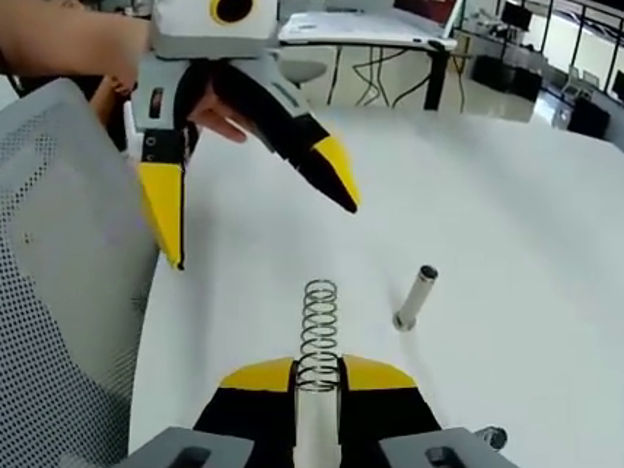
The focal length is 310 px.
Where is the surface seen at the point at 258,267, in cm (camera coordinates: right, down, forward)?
(-4.2, 2.7, 24.3)

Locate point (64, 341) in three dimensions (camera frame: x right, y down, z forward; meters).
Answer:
(-0.159, 0.071, 0.142)

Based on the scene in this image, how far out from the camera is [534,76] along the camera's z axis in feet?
10.955

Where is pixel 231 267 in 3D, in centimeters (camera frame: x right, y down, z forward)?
(-6.5, 2.7, 24.2)

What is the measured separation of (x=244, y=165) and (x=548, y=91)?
221.14 inches

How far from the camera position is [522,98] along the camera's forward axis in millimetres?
3615

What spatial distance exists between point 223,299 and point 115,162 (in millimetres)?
156

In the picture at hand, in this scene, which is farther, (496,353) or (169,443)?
(496,353)

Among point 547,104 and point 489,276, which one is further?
point 547,104

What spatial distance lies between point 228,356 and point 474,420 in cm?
16.8

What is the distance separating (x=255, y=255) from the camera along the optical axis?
253 millimetres

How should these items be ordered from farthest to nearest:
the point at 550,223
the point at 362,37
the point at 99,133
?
the point at 362,37 → the point at 550,223 → the point at 99,133

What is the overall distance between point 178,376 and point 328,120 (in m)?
0.417

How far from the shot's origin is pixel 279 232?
0.275m

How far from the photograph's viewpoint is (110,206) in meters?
0.216

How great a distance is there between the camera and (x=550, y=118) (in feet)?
10.409

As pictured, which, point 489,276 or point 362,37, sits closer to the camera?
point 489,276

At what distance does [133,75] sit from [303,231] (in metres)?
0.198

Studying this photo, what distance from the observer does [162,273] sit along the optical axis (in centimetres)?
23.2

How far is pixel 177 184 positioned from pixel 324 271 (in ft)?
0.461

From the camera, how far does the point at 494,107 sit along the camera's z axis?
3.094 meters

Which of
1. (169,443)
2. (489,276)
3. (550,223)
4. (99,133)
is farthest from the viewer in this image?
(550,223)

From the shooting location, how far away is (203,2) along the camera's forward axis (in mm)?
130
